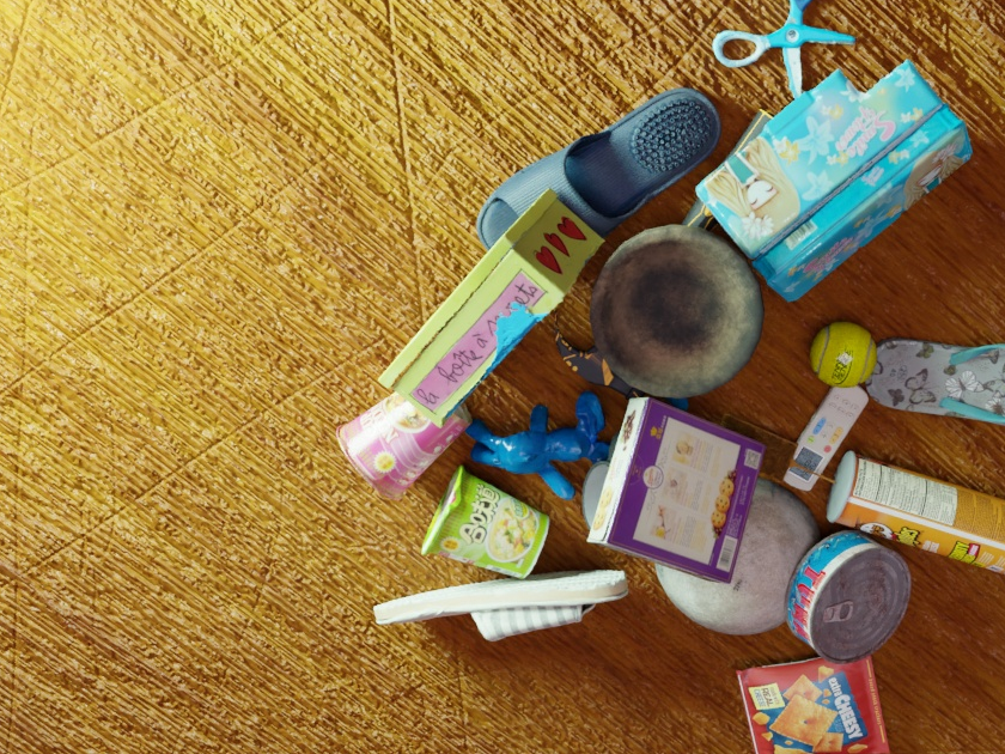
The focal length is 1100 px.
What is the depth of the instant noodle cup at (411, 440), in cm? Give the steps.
Edges: (464, 406), (379, 493)
Physical span across the view ≈ 12.3 cm
Span in pixels = √((464 - 379)² + (493 - 406)²) = 122 px
Depth = focal length × physical span / span in pixels = 1100 × 12.3 / 122 = 110.9 cm
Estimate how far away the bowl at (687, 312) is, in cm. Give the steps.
Edges: (590, 313), (764, 313)
Physical span across the view ≈ 16.4 cm
Span in pixels = 764 - 590 = 174 px
Depth = focal length × physical span / span in pixels = 1100 × 16.4 / 174 = 103.7 cm
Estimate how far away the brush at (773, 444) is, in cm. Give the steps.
Edges: (720, 422), (793, 456)
Physical span across the view ≈ 8.3 cm
Span in pixels = √((793 - 720)² + (456 - 422)²) = 81 px
Depth = focal length × physical span / span in pixels = 1100 × 8.3 / 81 = 112.7 cm
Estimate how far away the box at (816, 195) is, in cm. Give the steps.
Edges: (738, 248), (929, 86)
Physical span across the view ≈ 23.2 cm
Span in pixels = √((929 - 738)² + (248 - 86)²) = 250 px
Depth = focal length × physical span / span in pixels = 1100 × 23.2 / 250 = 102.1 cm
